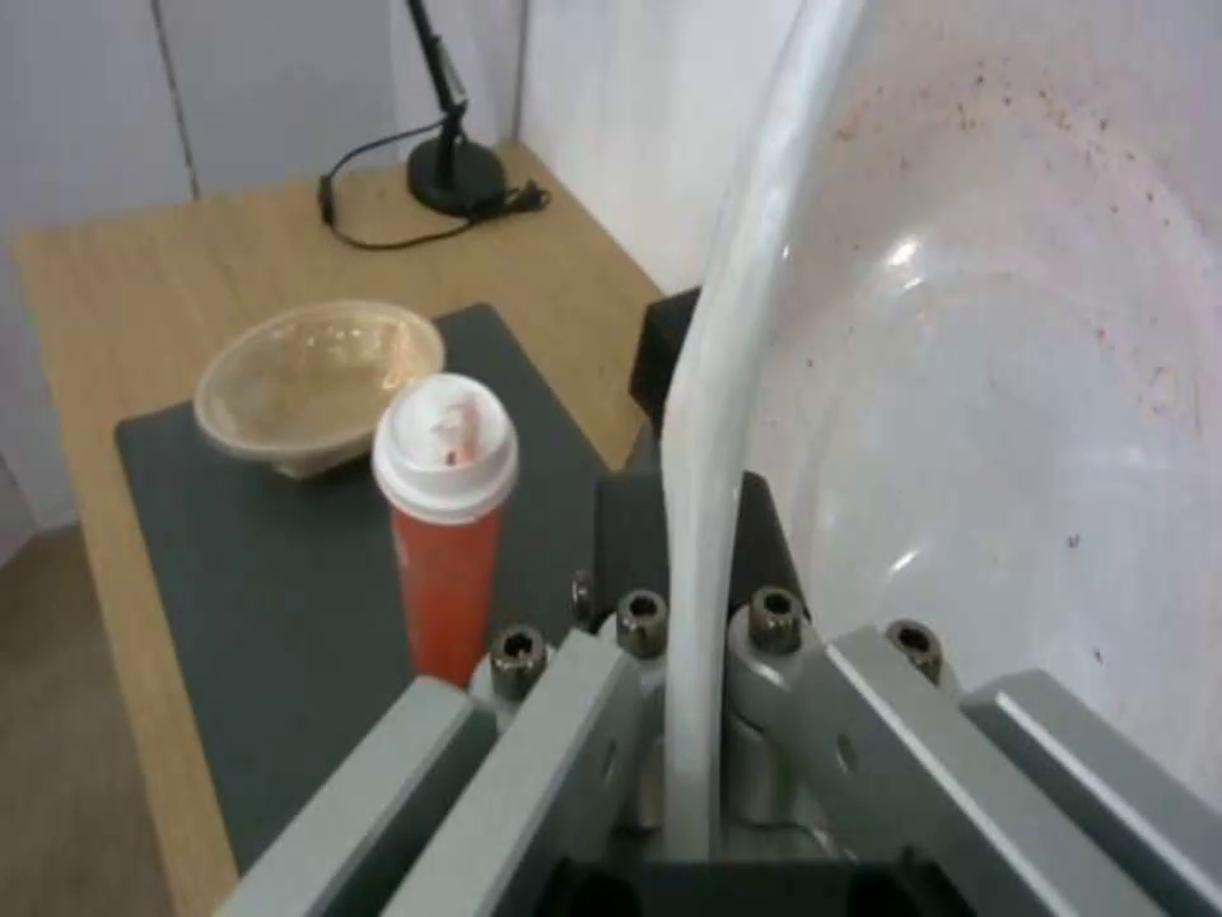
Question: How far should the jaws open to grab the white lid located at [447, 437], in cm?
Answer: About 8.6 cm, judging by the image.

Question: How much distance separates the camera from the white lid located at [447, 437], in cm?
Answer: Looks like 36.0 cm.

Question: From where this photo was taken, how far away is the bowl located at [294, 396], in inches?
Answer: Depth: 23.4 in.

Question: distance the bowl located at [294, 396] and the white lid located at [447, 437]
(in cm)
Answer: Estimated: 31.6 cm.

